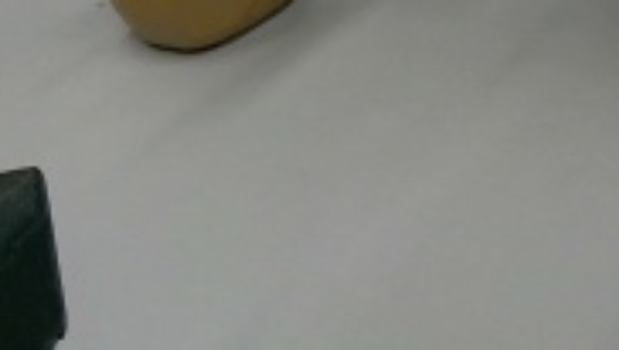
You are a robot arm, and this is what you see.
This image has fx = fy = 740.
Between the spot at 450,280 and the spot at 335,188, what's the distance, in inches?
~2.1 inches
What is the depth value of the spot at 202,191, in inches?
Close to 9.3 inches.
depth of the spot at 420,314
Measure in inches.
It's roughly 7.1 inches from the lens.
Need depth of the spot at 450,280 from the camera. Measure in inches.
Approximately 7.4 inches.
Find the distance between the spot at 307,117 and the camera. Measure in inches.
It's roughly 10.2 inches from the lens.
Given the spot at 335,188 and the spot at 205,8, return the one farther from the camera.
The spot at 205,8.
